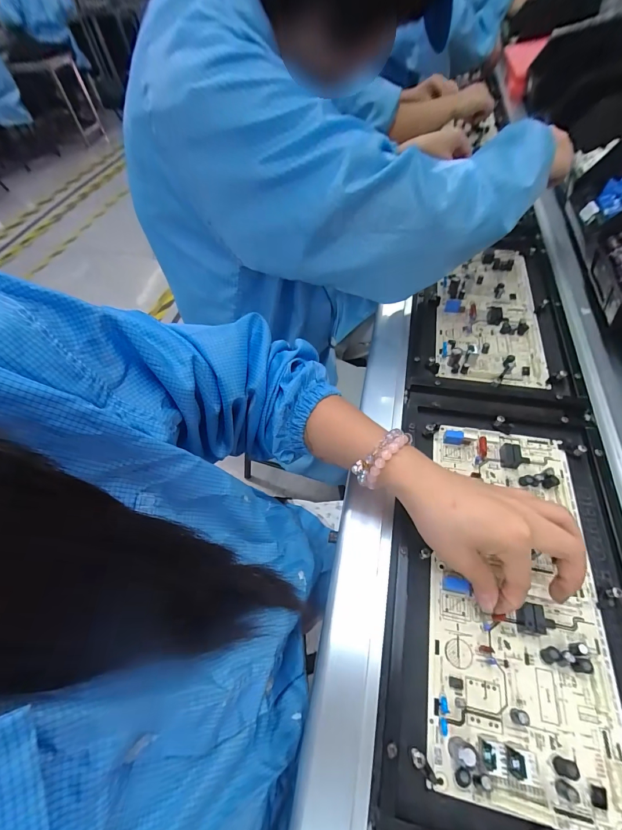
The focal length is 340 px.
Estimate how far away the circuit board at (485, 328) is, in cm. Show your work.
Edge pixels: (490, 249), (490, 383)
Physical size: about 18.8 cm
Apparent size = 383 - 249 = 134 px
Distance from the camera = focal length * physical size / apparent size = 340 * 18.8 / 134 = 47.7 cm
